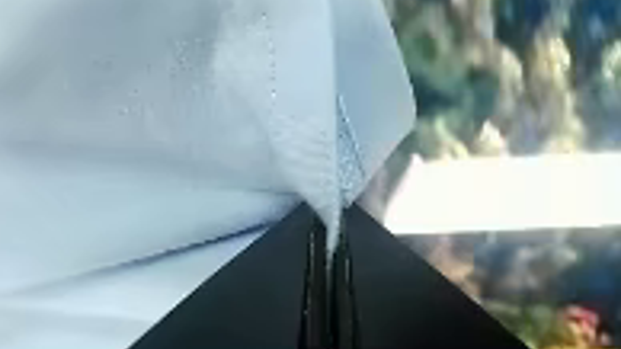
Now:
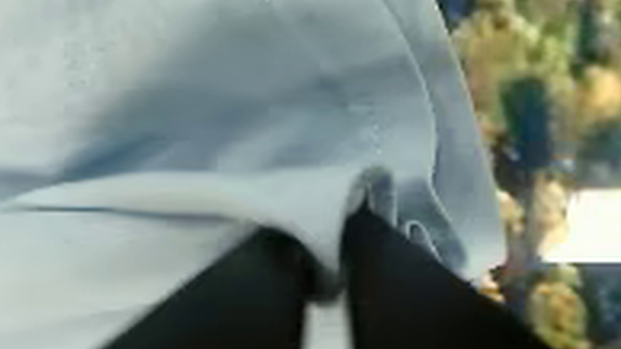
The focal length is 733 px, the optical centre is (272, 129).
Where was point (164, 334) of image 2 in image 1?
on the gripper
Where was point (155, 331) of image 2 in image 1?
on the gripper
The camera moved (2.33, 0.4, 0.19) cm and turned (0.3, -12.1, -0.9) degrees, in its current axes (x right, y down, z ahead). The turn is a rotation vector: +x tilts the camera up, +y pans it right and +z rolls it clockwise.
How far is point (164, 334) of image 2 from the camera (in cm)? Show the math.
Match in image 1: it moves with the camera, so can't triangulate
Depth by eye: about 10.7 cm
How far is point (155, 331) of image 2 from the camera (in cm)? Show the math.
Match in image 1: it moves with the camera, so can't triangulate
Depth by eye: about 10.8 cm
